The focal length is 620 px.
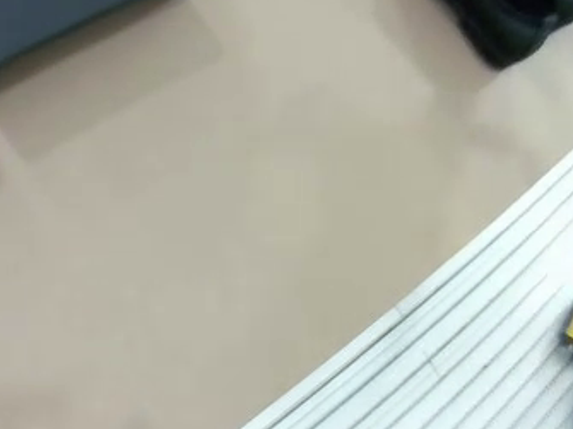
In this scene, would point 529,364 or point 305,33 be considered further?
point 529,364

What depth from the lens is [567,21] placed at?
2.179ft

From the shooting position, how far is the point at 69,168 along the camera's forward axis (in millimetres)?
498

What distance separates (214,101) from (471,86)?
30.6 cm

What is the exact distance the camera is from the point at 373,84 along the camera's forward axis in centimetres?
63.4

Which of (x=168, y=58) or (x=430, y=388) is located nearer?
(x=168, y=58)

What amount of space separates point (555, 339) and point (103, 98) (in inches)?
26.27

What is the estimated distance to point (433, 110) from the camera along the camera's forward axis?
2.145 feet

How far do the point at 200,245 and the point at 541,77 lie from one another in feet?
1.637

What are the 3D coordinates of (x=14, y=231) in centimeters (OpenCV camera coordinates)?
(-21.8, 1.0, 46.8)

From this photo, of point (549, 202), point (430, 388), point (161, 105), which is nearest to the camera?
point (161, 105)

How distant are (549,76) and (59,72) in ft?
1.935

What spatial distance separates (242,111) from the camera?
0.570m

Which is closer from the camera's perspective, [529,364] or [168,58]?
[168,58]

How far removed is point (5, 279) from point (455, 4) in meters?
0.553

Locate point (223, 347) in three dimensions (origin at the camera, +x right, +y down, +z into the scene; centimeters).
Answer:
(-5.1, 11.0, 50.4)

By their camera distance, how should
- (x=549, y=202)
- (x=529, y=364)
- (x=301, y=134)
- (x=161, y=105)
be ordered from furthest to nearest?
(x=549, y=202) → (x=529, y=364) → (x=301, y=134) → (x=161, y=105)

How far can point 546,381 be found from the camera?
0.788 m

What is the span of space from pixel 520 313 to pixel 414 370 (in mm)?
191

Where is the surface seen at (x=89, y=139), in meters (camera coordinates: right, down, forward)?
(-0.166, -0.067, 0.511)

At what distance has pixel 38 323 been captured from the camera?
45.5cm

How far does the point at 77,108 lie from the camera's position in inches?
20.25

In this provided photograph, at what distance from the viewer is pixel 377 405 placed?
0.690m
